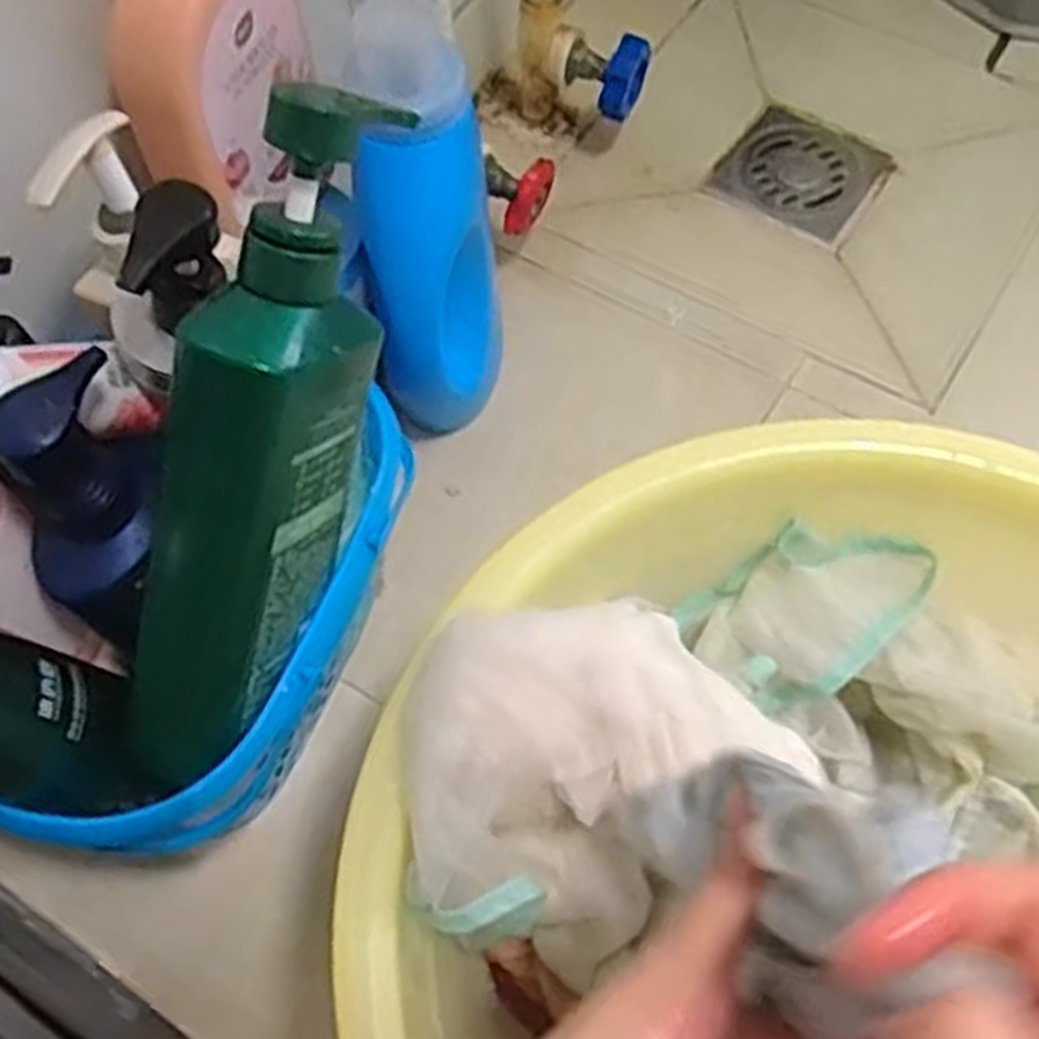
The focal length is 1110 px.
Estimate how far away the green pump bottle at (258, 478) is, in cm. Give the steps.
Edges: (315, 82), (192, 782)
True size ≈ 26.8 cm
Size in pixels = √((315 - 192)² + (782 - 82)²) = 711 px
Distance = focal length · true size / size in pixels = 1110 · 26.8 / 711 = 41.8 cm
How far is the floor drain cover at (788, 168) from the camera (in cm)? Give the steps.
Edges: (734, 142), (865, 205)
True size ≈ 10.3 cm
Size in pixels = √((865 - 734)² + (205 - 142)²) = 145 px
Distance = focal length · true size / size in pixels = 1110 · 10.3 / 145 = 78.8 cm
